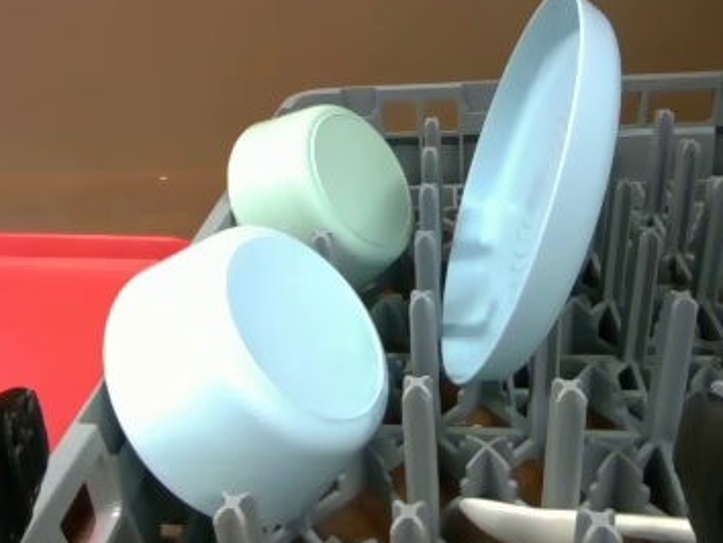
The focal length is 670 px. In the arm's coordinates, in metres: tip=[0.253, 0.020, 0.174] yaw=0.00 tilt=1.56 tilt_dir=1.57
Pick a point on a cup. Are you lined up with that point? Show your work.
Cup: pixel (248, 382)
Spot straight below the gripper: below the picture
Error right in the picture ≈ -0.044 m
Error up in the picture ≈ 0.100 m
Picture right, in the arm's axes = (cos(yaw), sin(yaw)) = (cos(0.00), sin(0.00)) = (1.000, 0.000)
Picture up, in the arm's axes = (-sin(yaw), cos(yaw)) = (0.000, 1.000)
Move = error right * picture right + error up * picture up = -0.044 * (1.000, 0.000) + 0.100 * (0.000, 1.000) = (-0.044, 0.100) m
Goal = tip + move = (0.253, 0.020) + (-0.044, 0.100) = (0.209, 0.120) m
Distance to move = sqrt((-0.044)^2 + 0.100^2) = 0.109 m
Lined up (within 0.02 m)? 0.109 >= 0.02, so no
